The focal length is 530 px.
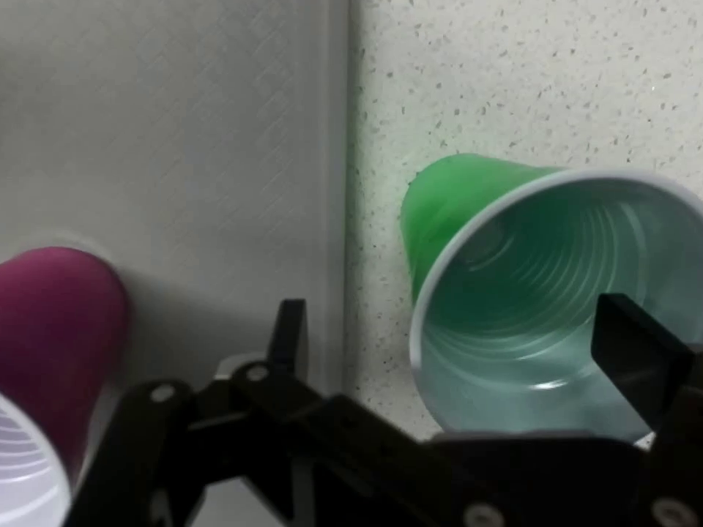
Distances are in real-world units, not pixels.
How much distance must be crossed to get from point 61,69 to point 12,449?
15.1 centimetres

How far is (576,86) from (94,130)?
0.692 ft

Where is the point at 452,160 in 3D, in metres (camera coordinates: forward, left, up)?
(0.231, -0.044, 0.045)

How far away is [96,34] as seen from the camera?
0.212m

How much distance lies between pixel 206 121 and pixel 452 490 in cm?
19.4

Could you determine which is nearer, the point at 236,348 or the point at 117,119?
the point at 117,119

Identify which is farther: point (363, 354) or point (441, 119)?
point (363, 354)

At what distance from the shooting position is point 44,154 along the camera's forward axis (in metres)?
0.227

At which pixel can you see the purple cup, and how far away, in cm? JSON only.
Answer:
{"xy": [30, 315], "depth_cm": 17.2}

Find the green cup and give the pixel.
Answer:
(455, 197)

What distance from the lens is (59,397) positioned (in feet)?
0.509

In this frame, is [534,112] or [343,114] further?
[534,112]

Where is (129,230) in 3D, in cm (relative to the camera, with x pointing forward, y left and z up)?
(24.2, 10.1, 1.5)

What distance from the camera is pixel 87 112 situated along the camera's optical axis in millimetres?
222

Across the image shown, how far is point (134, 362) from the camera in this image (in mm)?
267

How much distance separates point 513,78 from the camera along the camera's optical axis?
235mm

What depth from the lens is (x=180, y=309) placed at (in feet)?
0.848

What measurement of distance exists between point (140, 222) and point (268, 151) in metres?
0.066

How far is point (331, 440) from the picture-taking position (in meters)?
0.086
